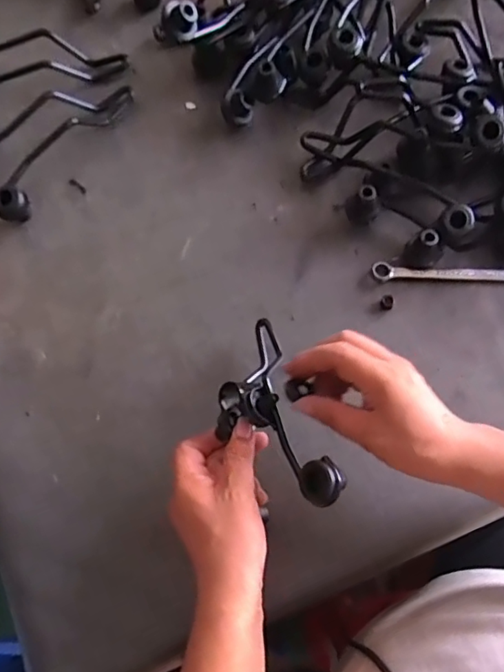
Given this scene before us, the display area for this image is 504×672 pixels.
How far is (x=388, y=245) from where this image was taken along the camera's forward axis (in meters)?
0.554

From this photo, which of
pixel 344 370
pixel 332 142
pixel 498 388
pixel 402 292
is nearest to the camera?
pixel 344 370

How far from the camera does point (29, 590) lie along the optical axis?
0.460 m

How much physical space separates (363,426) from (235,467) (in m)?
0.104

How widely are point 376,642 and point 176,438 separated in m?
0.256

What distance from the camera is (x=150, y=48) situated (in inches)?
26.48

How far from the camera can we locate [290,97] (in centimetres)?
62.8

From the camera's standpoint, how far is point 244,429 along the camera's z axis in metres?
0.425

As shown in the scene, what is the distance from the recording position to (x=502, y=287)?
526 mm

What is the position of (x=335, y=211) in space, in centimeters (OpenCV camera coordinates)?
(8.9, -12.4, 57.5)

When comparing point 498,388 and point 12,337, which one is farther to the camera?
point 12,337

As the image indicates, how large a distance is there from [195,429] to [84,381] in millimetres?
121

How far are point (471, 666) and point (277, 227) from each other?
1.436 feet

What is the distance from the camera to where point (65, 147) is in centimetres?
63.5

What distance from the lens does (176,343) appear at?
0.539 m

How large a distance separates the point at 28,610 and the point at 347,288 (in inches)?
16.63

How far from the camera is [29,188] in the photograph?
620 mm

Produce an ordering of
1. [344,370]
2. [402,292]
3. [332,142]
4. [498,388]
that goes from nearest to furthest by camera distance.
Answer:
[344,370]
[498,388]
[402,292]
[332,142]

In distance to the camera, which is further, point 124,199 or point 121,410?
point 124,199

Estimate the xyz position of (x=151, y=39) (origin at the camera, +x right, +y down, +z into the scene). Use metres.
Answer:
(-0.109, -0.324, 0.679)

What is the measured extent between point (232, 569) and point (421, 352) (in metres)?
0.272

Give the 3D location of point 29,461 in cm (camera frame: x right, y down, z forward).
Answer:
(-20.8, 12.2, 50.4)

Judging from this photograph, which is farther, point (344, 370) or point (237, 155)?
point (237, 155)
